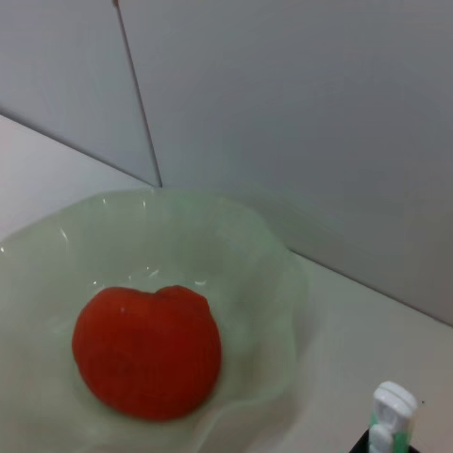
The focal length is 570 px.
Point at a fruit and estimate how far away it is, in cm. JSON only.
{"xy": [146, 350], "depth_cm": 31.9}
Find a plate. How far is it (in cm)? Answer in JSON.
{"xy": [265, 274], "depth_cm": 38.5}
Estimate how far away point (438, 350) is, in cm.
37.8
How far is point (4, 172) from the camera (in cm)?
53.5
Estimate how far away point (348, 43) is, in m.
0.297
